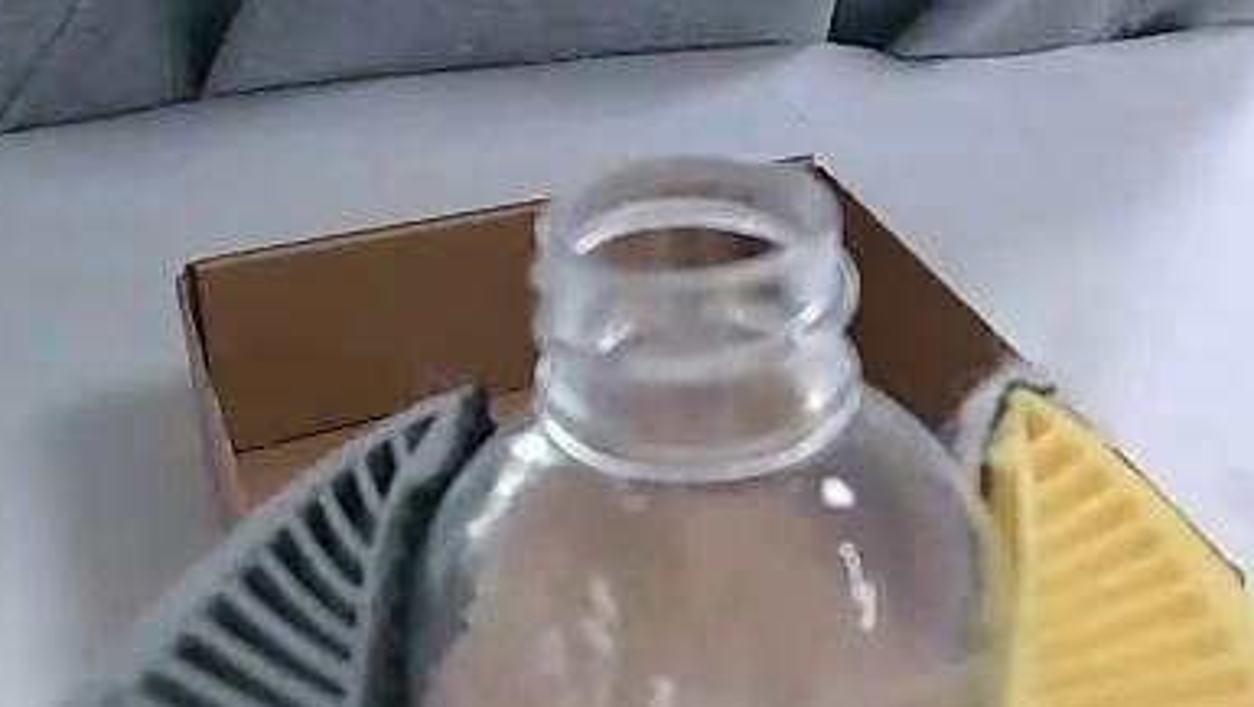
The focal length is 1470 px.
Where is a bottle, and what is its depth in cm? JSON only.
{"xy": [708, 620], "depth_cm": 9.5}
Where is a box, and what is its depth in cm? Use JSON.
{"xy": [275, 350], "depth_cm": 34.5}
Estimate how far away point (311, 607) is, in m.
0.098
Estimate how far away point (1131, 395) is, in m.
0.378
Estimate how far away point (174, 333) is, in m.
0.405
